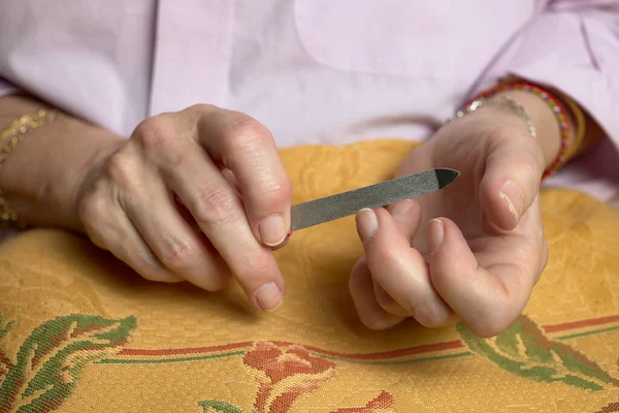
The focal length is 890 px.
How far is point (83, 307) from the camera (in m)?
0.374
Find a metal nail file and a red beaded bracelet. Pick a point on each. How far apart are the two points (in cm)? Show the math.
Metal nail file: at (369, 197), depth ≈ 35.6 cm
Red beaded bracelet: at (554, 108), depth ≈ 48.0 cm
Difference in the image plane ≈ 11.9 cm
Depth difference = 48.0 - 35.6 = 12.4 cm
Total distance = √(difference in the image plane² + depth difference²) = √(11.9² + 12.4²) = 17.2 cm
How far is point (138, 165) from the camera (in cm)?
38.6
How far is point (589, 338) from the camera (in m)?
0.380
